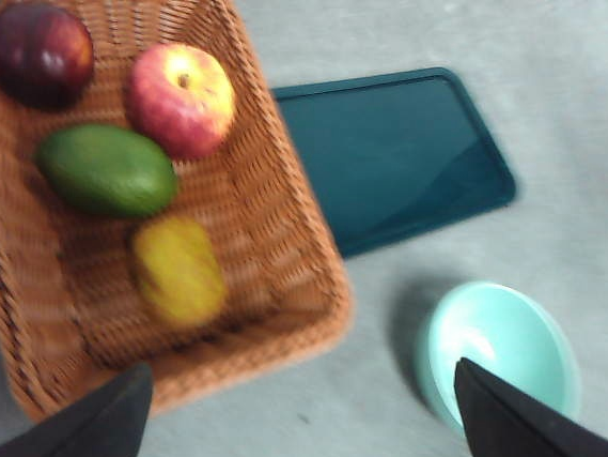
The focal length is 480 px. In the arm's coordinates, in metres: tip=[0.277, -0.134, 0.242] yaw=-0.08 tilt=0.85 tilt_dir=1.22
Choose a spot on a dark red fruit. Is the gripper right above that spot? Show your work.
Dark red fruit: pixel (42, 55)
Spot straight below the gripper: (205, 447)
Gap right in the picture ≈ -0.129 m
Gap up in the picture ≈ 0.217 m
Picture right, in the arm's axes = (cos(yaw), sin(yaw)) = (cos(-0.08), sin(-0.08)) = (0.997, -0.080)
Picture up, in the arm's axes = (-sin(yaw), cos(yaw)) = (0.080, 0.997)
Move = gap right * picture right + gap up * picture up = -0.129 * (0.997, -0.080) + 0.217 * (0.080, 0.997) = (-0.111, 0.227) m
Target = tip + move = (0.277, -0.134) + (-0.111, 0.227) = (0.166, 0.093) m
Distance to move = sqrt((-0.111)^2 + 0.227^2) = 0.253 m
Lined up (within 0.02 m)? 0.253 >= 0.02, so no
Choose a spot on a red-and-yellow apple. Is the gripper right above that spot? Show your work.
Red-and-yellow apple: pixel (182, 98)
Spot straight below the gripper: (205, 447)
Gap right in the picture ≈ -0.043 m
Gap up in the picture ≈ 0.199 m
Picture right, in the arm's axes = (cos(yaw), sin(yaw)) = (cos(-0.08), sin(-0.08)) = (0.997, -0.080)
Picture up, in the arm's axes = (-sin(yaw), cos(yaw)) = (0.080, 0.997)
Move = gap right * picture right + gap up * picture up = -0.043 * (0.997, -0.080) + 0.199 * (0.080, 0.997) = (-0.027, 0.202) m
Target = tip + move = (0.277, -0.134) + (-0.027, 0.202) = (0.250, 0.068) m
Distance to move = sqrt((-0.027)^2 + 0.202^2) = 0.204 m
Lined up (within 0.02 m)? 0.204 >= 0.02, so no
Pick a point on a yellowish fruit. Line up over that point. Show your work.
Yellowish fruit: pixel (177, 271)
Spot straight below the gripper: (205, 447)
Gap right in the picture ≈ -0.032 m
Gap up in the picture ≈ 0.092 m
Picture right, in the arm's axes = (cos(yaw), sin(yaw)) = (cos(-0.08), sin(-0.08)) = (0.997, -0.080)
Picture up, in the arm's axes = (-sin(yaw), cos(yaw)) = (0.080, 0.997)
Move = gap right * picture right + gap up * picture up = -0.032 * (0.997, -0.080) + 0.092 * (0.080, 0.997) = (-0.025, 0.094) m
Target = tip + move = (0.277, -0.134) + (-0.025, 0.094) = (0.252, -0.040) m
Distance to move = sqrt((-0.025)^2 + 0.094^2) = 0.097 m
Lined up before the move (within 0.02 m)? 0.097 >= 0.02, so no
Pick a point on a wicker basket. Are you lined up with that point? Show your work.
Wicker basket: pixel (308, 246)
Spot straight below the gripper: (205, 447)
Gap right in the picture ≈ 0.050 m
Gap up in the picture ≈ 0.122 m
Picture right, in the arm's axes = (cos(yaw), sin(yaw)) = (cos(-0.08), sin(-0.08)) = (0.997, -0.080)
Picture up, in the arm's axes = (-sin(yaw), cos(yaw)) = (0.080, 0.997)
Move = gap right * picture right + gap up * picture up = 0.050 * (0.997, -0.080) + 0.122 * (0.080, 0.997) = (0.060, 0.118) m
Target = tip + move = (0.277, -0.134) + (0.060, 0.118) = (0.337, -0.016) m
Distance to move = sqrt(0.060^2 + 0.118^2) = 0.132 m
Lined up (within 0.02 m)? 0.132 >= 0.02, so no
